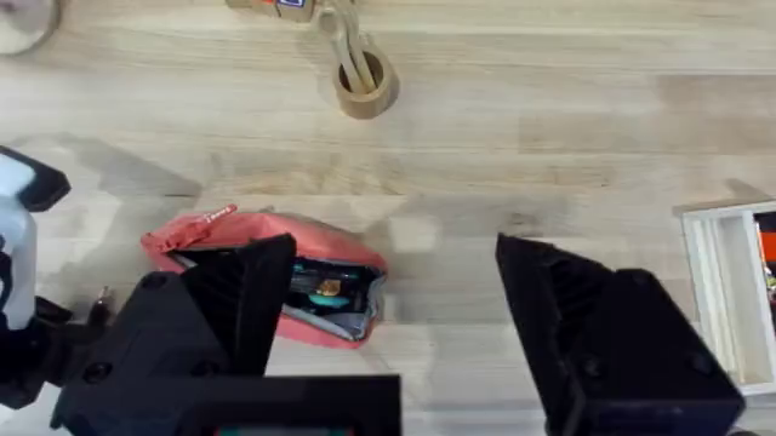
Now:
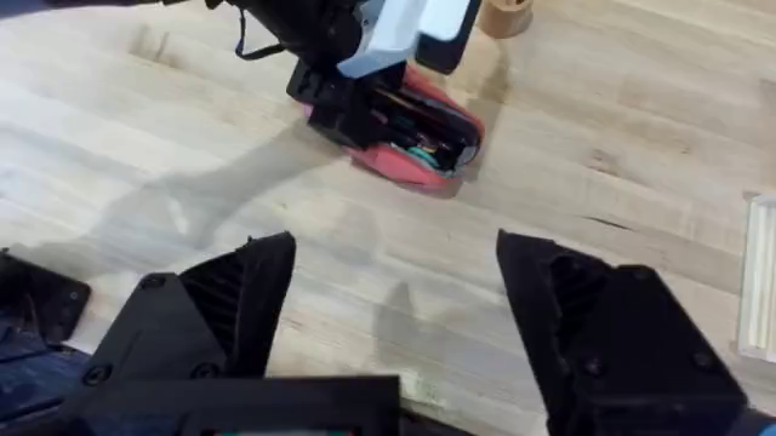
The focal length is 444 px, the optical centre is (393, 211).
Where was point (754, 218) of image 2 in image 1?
[691, 235]
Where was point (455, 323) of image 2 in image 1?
out of view
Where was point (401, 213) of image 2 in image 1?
[329, 360]
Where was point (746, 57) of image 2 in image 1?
[635, 56]
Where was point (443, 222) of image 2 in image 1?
[377, 353]
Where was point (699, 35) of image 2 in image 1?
[581, 46]
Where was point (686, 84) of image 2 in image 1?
[584, 106]
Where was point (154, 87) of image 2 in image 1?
out of view
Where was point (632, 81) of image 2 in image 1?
[527, 122]
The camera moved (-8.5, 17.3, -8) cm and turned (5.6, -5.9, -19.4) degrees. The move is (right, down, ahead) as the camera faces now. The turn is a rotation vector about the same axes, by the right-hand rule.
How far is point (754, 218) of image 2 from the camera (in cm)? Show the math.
Same point in image 1: (691, 235)
Lens distortion: small
With the camera's turn undone = (691, 235) rotated by (-5.6, 5.9, 19.4) degrees = (733, 398)
Shift in y = 398 - 218 = 180 px
Pixels from centre = 398 - 211 = 187 px
Depth = (focal length * move down - pixels from centre * move ahead) / shift = (444 * 17.3 - 187 * (-8)) / 180 = (7681.2 - (-1496)) / 180 = 9177.2 / 180 = 51.0 cm
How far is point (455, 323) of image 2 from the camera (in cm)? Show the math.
Same point in image 1: out of view, so can't triangulate
Depth: about 50.7 cm
